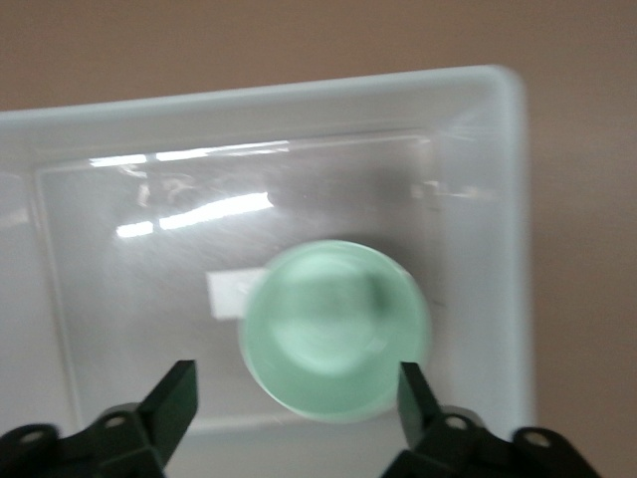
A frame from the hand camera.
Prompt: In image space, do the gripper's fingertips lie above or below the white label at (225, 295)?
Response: The gripper's fingertips appear below the white label at (225, 295) in the frame.

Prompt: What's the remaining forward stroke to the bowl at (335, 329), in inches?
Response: 5.3 in forward.

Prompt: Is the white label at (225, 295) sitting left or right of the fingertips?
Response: Left for the white label at (225, 295).

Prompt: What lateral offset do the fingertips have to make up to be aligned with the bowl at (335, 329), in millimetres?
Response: Something like 21 mm to the right.

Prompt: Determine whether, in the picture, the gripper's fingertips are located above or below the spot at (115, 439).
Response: In the picture, the gripper's fingertips are above the spot at (115, 439).

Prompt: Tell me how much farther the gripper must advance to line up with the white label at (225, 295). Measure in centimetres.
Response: 13.1 cm more.

